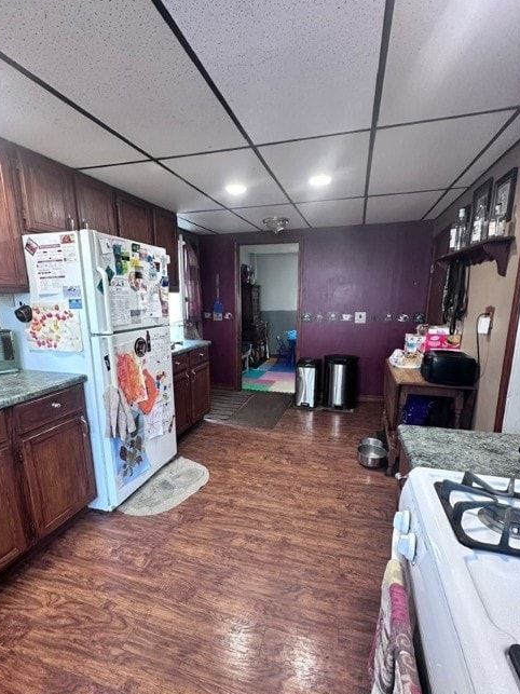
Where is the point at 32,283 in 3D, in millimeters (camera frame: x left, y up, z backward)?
(1378, 377, -2064)

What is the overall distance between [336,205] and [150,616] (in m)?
3.44

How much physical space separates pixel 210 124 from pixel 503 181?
68.6 inches

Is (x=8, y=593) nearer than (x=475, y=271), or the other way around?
(x=8, y=593)

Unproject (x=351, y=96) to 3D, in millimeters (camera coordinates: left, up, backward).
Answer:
(-393, 1079, -1599)

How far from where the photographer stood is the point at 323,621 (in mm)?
1437

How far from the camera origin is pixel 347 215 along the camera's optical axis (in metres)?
3.82

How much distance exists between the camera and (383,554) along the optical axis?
1831mm

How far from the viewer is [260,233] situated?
469 centimetres

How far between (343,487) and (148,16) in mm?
2671

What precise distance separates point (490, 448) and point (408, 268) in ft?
11.2

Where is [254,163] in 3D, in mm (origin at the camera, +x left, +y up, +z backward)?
(43, 1173, -2320)

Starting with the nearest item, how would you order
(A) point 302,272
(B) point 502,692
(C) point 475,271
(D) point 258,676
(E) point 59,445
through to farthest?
(B) point 502,692, (D) point 258,676, (E) point 59,445, (C) point 475,271, (A) point 302,272

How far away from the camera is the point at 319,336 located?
469cm

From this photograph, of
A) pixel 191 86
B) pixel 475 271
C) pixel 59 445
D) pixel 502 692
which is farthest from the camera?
pixel 475 271

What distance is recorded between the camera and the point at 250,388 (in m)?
5.14

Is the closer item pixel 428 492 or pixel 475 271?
pixel 428 492

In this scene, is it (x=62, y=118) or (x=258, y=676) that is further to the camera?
(x=62, y=118)

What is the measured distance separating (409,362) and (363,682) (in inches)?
91.1

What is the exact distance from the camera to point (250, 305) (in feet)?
21.5

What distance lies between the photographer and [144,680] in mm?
1178

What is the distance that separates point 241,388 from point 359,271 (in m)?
2.27

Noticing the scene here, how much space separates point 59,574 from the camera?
5.44 feet
